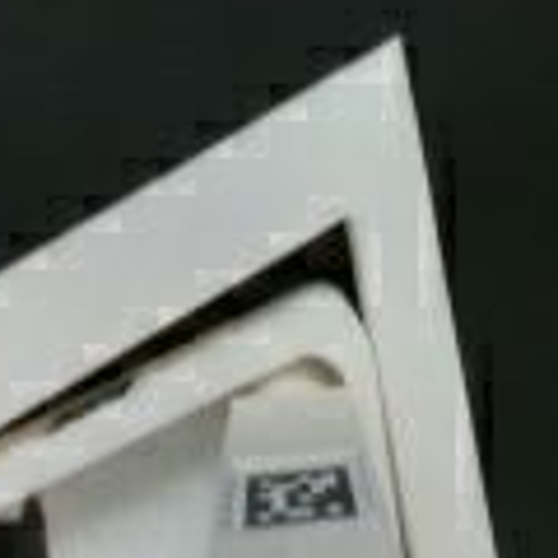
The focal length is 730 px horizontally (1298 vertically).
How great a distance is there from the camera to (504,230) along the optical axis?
0.712 ft

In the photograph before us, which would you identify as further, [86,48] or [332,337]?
[86,48]

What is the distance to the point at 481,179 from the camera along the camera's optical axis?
21.6 centimetres

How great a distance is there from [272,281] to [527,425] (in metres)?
0.082

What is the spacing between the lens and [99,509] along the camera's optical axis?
21.9cm

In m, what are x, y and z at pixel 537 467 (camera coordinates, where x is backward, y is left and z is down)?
(-0.221, -0.078, 0.032)

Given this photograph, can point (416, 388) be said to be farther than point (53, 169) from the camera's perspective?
No

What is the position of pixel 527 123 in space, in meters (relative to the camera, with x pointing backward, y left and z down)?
(-0.215, -0.074, -0.026)

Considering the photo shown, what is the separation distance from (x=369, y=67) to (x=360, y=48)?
0.027 meters

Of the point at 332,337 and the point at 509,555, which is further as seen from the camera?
the point at 509,555

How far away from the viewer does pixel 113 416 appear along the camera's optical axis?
0.191 meters

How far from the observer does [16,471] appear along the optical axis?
0.627 ft

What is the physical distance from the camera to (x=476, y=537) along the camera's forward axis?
0.641ft

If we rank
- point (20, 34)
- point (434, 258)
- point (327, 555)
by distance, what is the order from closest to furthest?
point (327, 555) < point (434, 258) < point (20, 34)

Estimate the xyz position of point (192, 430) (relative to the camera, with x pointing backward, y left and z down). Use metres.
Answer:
(-0.217, 0.025, 0.025)

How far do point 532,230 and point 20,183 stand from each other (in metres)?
0.150

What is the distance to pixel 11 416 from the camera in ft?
0.630

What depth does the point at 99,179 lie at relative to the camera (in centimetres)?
21.5

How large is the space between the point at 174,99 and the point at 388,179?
6.6 cm

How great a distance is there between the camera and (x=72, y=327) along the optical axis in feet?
0.625

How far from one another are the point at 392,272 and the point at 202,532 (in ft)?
0.240

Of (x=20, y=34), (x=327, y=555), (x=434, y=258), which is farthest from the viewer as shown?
(x=20, y=34)

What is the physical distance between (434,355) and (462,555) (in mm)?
31
